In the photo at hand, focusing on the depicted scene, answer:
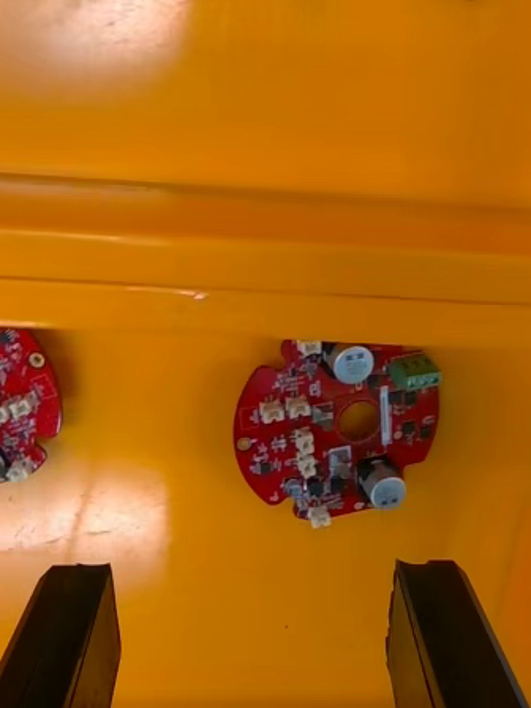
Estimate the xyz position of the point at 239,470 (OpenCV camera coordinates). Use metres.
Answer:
(-0.012, 0.051, 0.283)

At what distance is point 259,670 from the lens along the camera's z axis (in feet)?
1.094

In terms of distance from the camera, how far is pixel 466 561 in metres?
0.315

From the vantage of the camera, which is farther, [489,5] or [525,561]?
[525,561]

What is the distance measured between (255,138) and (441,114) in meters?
0.071

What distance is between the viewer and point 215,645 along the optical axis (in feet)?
1.065

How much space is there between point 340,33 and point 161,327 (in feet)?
0.411

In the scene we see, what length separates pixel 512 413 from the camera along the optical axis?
11.16 inches

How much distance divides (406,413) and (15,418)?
0.162 m

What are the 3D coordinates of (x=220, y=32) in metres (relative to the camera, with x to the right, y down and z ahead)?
(-0.016, -0.115, 0.211)

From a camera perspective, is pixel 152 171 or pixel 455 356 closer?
pixel 152 171

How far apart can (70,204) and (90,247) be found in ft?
0.122

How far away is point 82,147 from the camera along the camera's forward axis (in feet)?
0.735

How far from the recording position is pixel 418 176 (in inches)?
9.32

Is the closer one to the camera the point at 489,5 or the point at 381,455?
the point at 489,5

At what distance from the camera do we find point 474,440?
287mm

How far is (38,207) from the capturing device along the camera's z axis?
19.6cm
